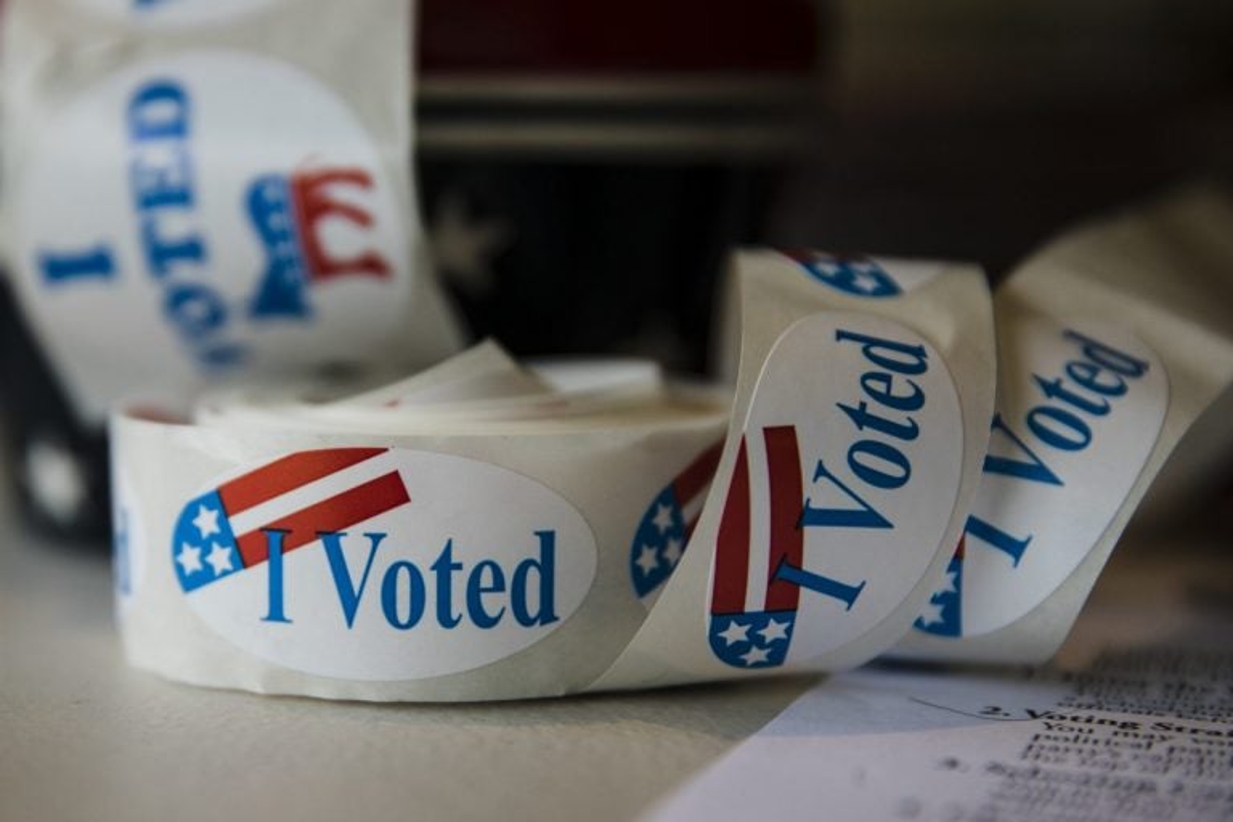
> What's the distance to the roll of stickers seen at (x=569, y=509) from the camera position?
Approximately 9.9 in.
